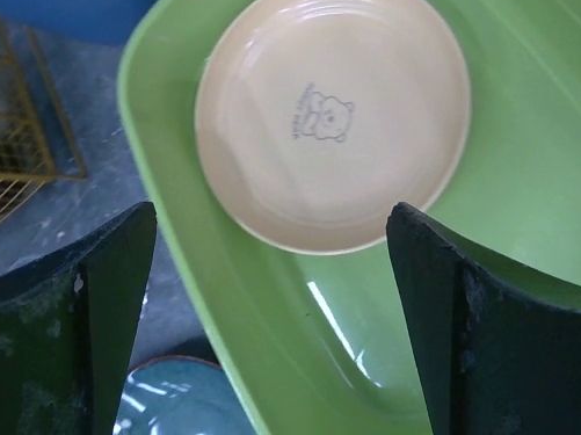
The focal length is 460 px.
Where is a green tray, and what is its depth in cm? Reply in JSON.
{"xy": [550, 23], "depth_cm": 26.8}
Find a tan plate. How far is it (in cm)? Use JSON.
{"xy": [333, 101], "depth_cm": 33.2}
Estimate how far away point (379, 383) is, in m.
0.30
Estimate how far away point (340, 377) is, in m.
0.31
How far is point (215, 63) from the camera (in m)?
0.35
